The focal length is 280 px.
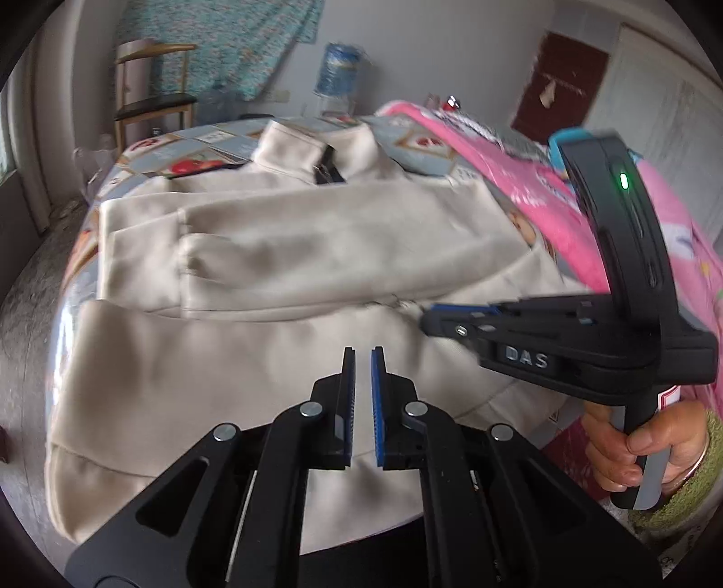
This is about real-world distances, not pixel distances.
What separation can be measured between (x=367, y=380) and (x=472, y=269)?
0.144 m

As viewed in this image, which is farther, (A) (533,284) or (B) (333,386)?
(A) (533,284)

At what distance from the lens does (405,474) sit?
0.116m

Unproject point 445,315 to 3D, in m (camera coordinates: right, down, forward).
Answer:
(0.050, 0.017, 0.165)

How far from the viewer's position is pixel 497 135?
759 mm

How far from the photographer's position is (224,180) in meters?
0.274

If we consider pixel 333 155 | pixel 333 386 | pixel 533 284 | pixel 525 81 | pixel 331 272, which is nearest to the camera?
pixel 333 386

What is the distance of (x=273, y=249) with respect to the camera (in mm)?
205

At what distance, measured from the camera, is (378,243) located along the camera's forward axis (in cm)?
24.5

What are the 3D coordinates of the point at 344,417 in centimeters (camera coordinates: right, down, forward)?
(-0.6, 4.0, 7.8)

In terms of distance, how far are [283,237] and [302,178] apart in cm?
12.4

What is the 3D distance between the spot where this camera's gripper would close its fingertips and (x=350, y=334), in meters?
0.037

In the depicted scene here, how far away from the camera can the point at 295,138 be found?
0.303 meters

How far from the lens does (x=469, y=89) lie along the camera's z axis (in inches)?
78.83

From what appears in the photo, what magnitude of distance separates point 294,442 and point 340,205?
0.807 ft

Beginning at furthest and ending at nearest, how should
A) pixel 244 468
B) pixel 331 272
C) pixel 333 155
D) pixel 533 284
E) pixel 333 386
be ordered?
pixel 333 155
pixel 533 284
pixel 331 272
pixel 333 386
pixel 244 468

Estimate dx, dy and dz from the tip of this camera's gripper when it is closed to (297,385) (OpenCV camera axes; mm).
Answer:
(-36, 18, 10)

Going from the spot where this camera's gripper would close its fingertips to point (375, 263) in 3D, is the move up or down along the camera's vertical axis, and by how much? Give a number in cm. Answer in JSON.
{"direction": "up", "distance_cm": 5.4}

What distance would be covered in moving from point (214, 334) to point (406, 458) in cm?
12.2

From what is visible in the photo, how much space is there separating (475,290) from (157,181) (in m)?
0.348

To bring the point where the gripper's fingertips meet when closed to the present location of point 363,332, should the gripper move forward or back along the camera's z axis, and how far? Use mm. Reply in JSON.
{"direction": "forward", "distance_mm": 39}

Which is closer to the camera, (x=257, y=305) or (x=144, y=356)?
(x=144, y=356)

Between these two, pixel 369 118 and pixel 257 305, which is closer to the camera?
pixel 257 305

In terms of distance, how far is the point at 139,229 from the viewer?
0.563ft

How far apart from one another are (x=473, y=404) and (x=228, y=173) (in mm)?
337

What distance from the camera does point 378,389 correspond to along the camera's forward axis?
0.301 ft

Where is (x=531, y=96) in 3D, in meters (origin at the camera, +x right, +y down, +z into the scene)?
(1.841, -2.097, 2.090)
